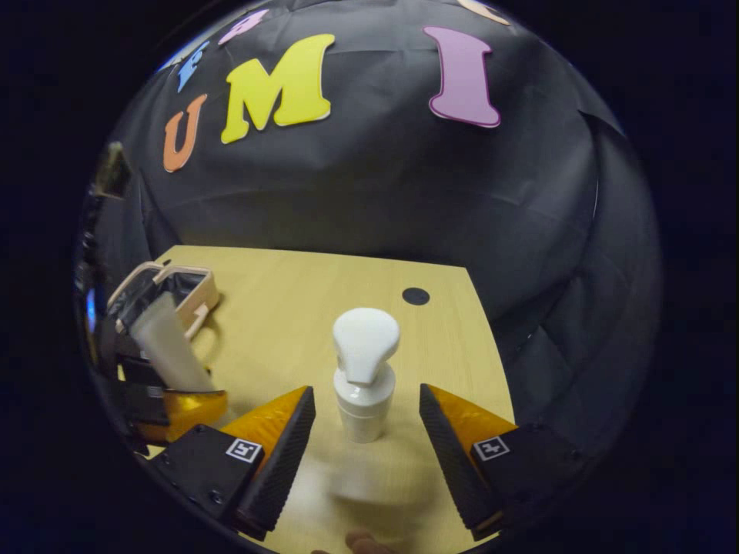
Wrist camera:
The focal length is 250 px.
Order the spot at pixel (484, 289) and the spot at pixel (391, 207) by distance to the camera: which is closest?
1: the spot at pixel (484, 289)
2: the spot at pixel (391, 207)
2: the spot at pixel (391, 207)
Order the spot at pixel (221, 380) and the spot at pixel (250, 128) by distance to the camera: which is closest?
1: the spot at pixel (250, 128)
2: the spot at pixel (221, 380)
2: the spot at pixel (221, 380)
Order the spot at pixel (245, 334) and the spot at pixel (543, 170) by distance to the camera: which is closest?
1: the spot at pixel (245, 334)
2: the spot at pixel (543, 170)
1: the spot at pixel (245, 334)
